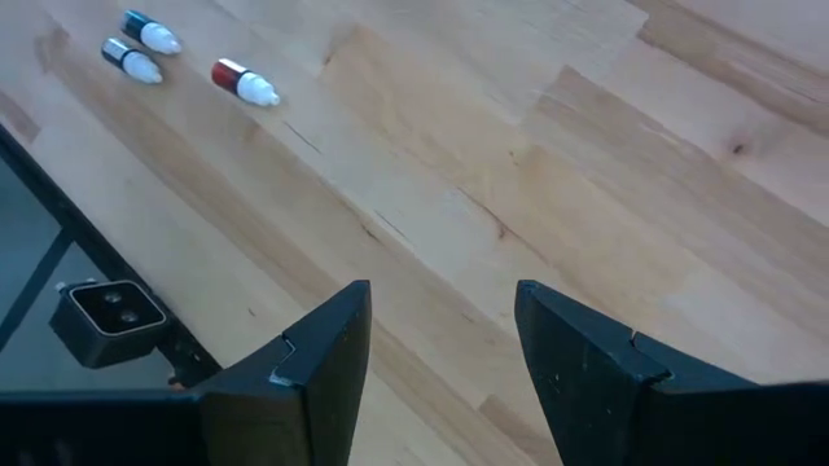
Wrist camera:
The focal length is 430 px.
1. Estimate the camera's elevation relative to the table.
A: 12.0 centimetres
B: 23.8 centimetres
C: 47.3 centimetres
B
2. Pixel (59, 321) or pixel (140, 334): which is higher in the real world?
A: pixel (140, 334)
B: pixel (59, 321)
B
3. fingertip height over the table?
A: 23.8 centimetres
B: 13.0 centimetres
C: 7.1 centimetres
B
